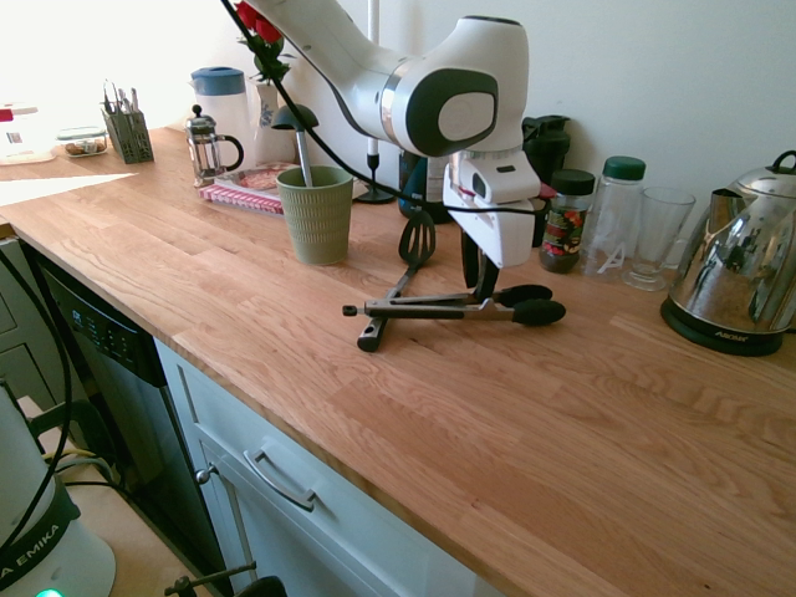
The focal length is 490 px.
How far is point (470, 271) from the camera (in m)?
0.714
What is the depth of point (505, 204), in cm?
54.6
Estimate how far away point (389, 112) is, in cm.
49.5
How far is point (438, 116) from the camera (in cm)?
47.3
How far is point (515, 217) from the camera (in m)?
0.544
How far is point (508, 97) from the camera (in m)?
0.522
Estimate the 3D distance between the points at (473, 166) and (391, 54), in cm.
15.1
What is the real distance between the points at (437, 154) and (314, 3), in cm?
18.5
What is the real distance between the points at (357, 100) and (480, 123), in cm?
14.1
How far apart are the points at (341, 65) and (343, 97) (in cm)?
3.5
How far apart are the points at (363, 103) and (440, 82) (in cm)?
10.3
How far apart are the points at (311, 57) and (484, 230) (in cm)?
27.0
